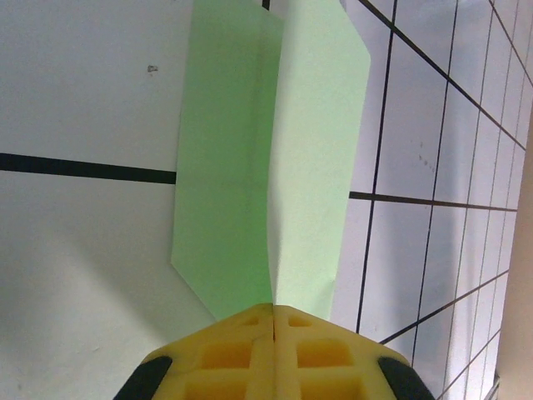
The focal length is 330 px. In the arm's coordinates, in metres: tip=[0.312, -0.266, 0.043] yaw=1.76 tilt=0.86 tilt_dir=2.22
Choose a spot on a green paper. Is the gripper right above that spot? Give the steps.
Green paper: at (219, 249)
Spot straight below the gripper: (201, 289)
Offset right in the image ≈ 0.009 m
Offset up in the image ≈ 0.014 m
Image right, in the arm's axes = (cos(yaw), sin(yaw)) = (cos(1.76), sin(1.76)) = (-0.188, 0.982)
Image up, in the arm's axes = (-sin(yaw), cos(yaw)) = (-0.982, -0.188)
Move = offset right · image right + offset up · image up = 0.009 · (-0.188, 0.982) + 0.014 · (-0.982, -0.188) = (-0.015, 0.006) m
Target = tip + move = (0.312, -0.266) + (-0.015, 0.006) = (0.297, -0.260) m
Length of the move = √((-0.015)² + 0.006²) = 0.016 m
Lined up (within 0.02 m)? 0.016 < 0.02, so yes
